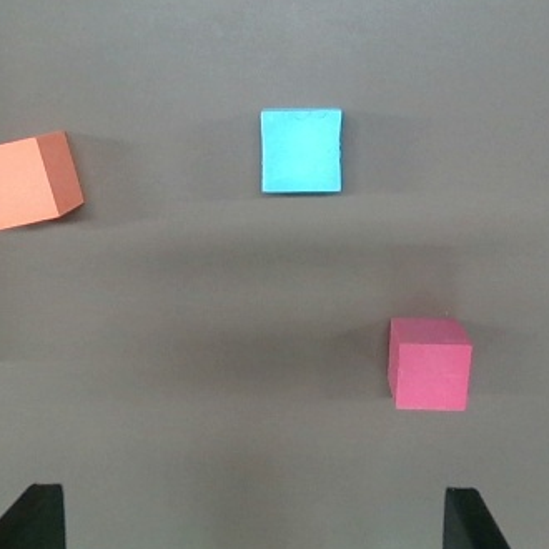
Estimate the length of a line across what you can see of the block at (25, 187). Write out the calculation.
Actual size ≈ 6.0 cm
Endpoints: (15, 142), (33, 221)
Size in pixels = √((33 − 15)² + (221 − 142)²) = 81 px
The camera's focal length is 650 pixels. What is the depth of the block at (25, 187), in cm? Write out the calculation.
Depth = focal length × actual size / size in pixels = 650 × 6.0 / 81 = 48.1 cm
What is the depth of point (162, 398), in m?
0.593
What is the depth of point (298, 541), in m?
0.631
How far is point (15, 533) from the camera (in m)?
0.125
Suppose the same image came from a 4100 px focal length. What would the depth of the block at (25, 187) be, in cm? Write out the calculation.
Depth = focal length × actual size / size in pixels = 4100 × 6.0 / 81 = 303.7 cm
